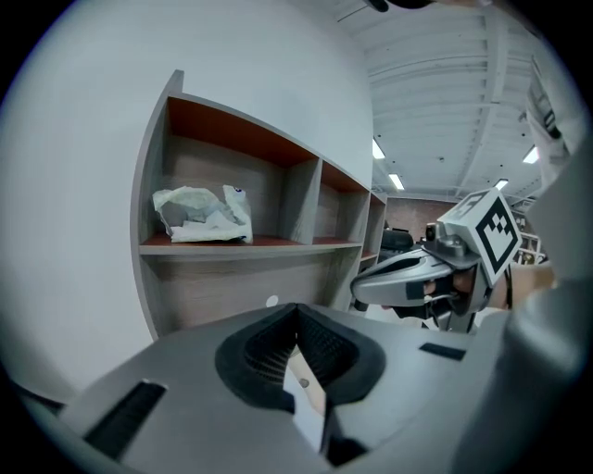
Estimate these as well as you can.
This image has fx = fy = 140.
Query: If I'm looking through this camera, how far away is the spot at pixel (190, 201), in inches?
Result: It's 6.6 in away.
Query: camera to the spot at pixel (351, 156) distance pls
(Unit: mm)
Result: About 613 mm from the camera.
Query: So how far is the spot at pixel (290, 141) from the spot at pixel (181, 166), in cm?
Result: 23.2 cm or so.
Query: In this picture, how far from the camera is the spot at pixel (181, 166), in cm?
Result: The depth is 22.4 cm.
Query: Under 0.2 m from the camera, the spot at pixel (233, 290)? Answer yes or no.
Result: no
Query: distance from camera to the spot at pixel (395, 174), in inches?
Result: The camera is 112.6 in from the spot at pixel (395, 174).
